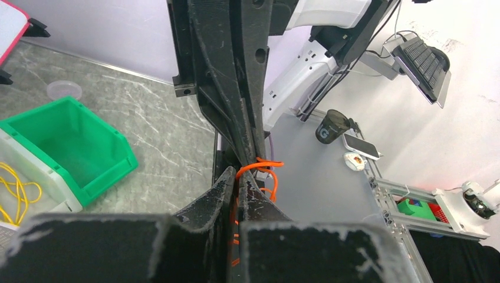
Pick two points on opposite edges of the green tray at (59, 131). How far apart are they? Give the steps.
Actual size ≈ 18.4 cm
Edge pixels: (36, 108), (115, 182)
Apparent size = √((115 - 36)² + (182 - 108)²) = 108 px
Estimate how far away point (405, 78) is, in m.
1.031
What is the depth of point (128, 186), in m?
0.493
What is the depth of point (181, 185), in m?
0.542
